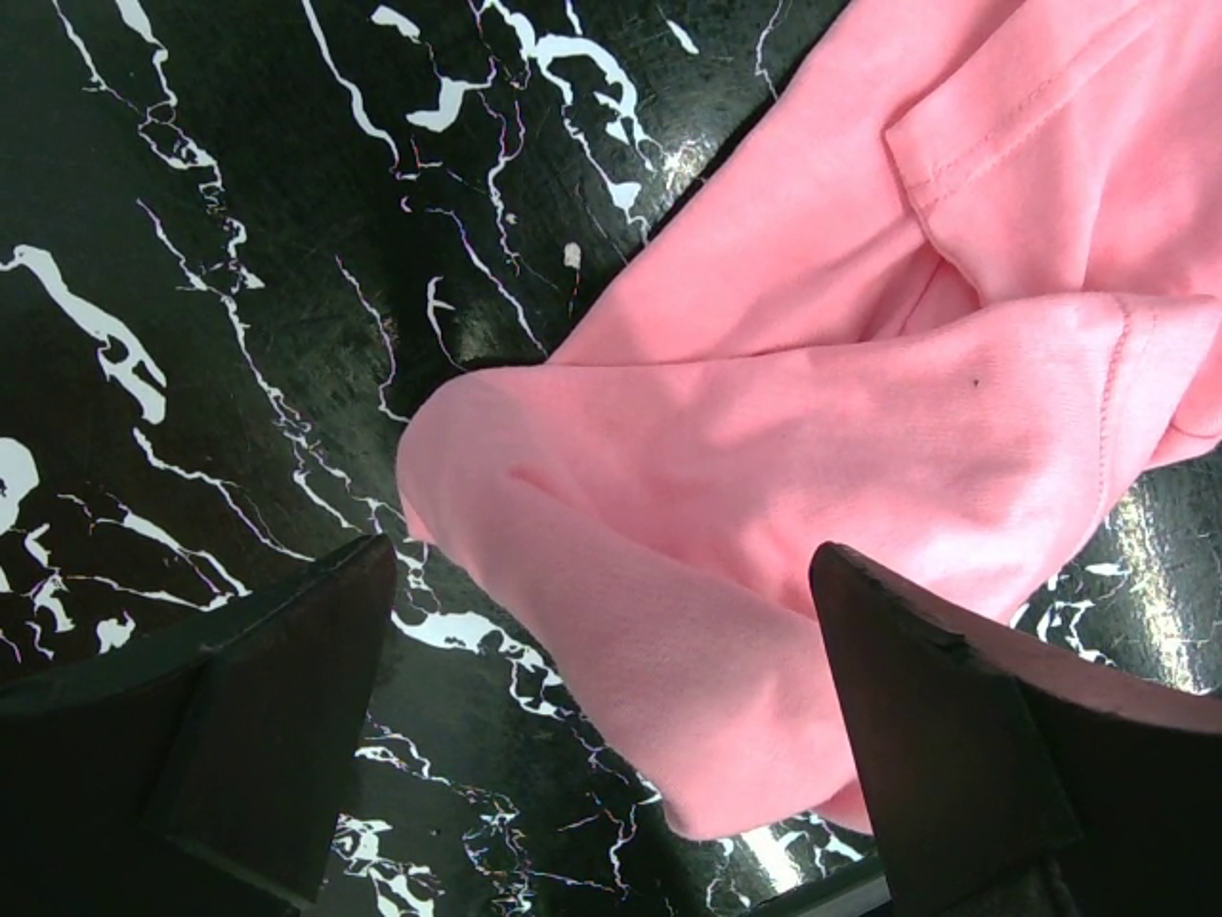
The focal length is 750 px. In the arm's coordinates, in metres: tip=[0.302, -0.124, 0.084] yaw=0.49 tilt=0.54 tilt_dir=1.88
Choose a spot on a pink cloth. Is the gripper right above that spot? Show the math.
Pink cloth: at (923, 329)
Going straight down, the gripper lands at: (599, 539)
Gap right in the picture ≈ 0.091 m
Gap up in the picture ≈ 0.037 m
Picture right, in the arm's axes = (cos(yaw), sin(yaw)) = (cos(0.49), sin(0.49)) = (0.882, 0.471)
Picture up, in the arm's axes = (-sin(yaw), cos(yaw)) = (-0.471, 0.882)
Move = gap right × picture right + gap up × picture up = 0.091 × (0.882, 0.471) + 0.037 × (-0.471, 0.882) = (0.063, 0.075) m
New position = tip + move = (0.302, -0.124) + (0.063, 0.075) = (0.365, -0.049) m
Length of the move = √(0.063² + 0.075²) = 0.098 m
Lined up (within 0.02 m)? 0.098 ≥ 0.02, so no
